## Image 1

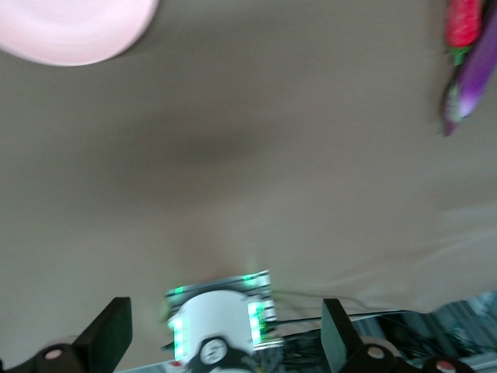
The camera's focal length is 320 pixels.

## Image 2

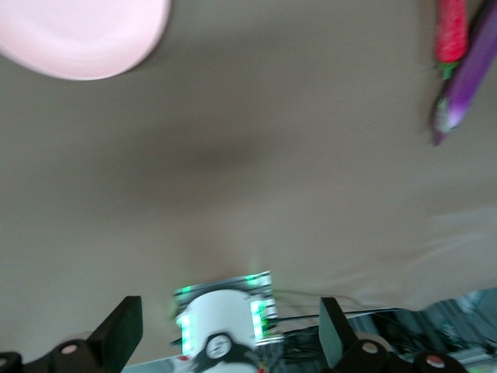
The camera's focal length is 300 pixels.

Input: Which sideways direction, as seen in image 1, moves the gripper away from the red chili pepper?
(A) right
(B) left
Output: (B)
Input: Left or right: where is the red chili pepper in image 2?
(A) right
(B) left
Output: (A)
